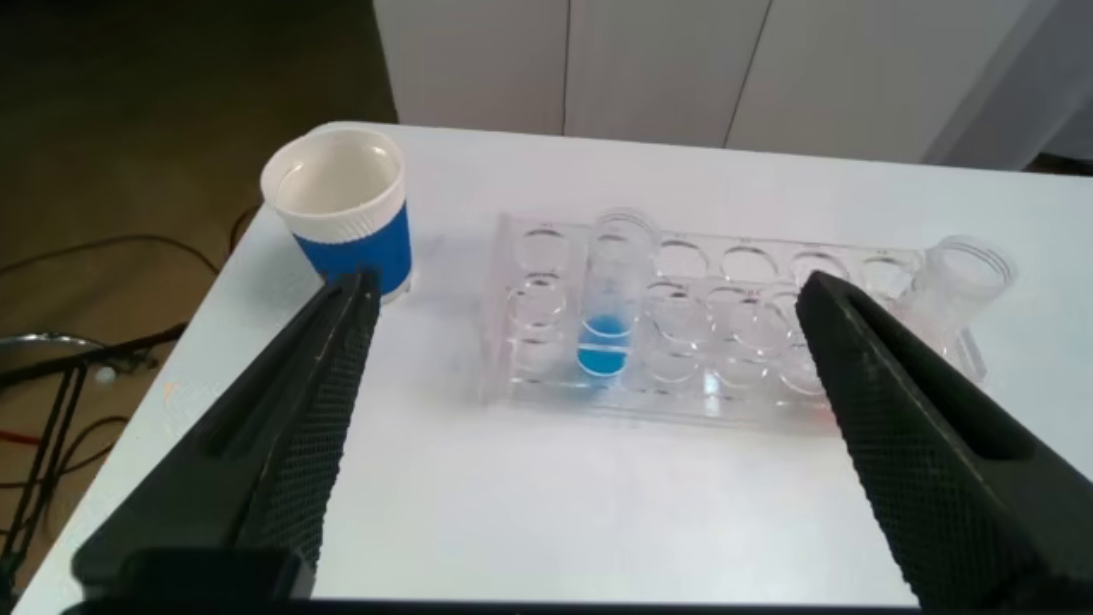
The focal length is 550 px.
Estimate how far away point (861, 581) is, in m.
0.264
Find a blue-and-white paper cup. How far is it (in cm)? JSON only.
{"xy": [335, 173], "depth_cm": 32.9}
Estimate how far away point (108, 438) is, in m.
1.104
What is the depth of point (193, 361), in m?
0.338
